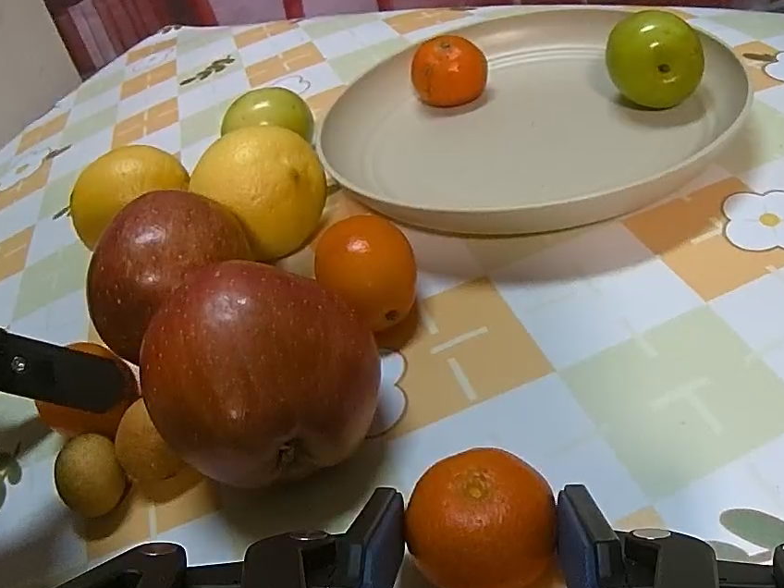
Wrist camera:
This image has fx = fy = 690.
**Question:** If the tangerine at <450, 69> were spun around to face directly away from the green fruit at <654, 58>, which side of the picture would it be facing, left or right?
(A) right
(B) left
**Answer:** (B)

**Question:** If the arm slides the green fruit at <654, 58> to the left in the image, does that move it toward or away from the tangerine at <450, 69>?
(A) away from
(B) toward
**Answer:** (B)

